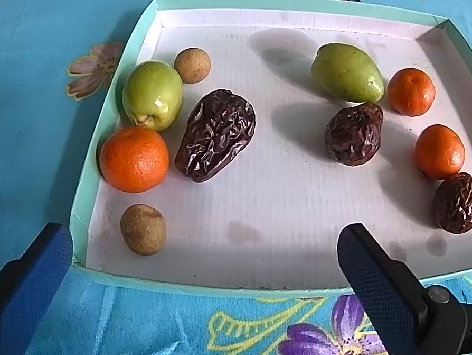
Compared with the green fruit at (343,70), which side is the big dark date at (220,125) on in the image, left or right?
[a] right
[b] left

b

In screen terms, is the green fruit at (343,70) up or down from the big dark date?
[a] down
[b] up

b

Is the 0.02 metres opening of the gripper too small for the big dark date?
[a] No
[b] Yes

b

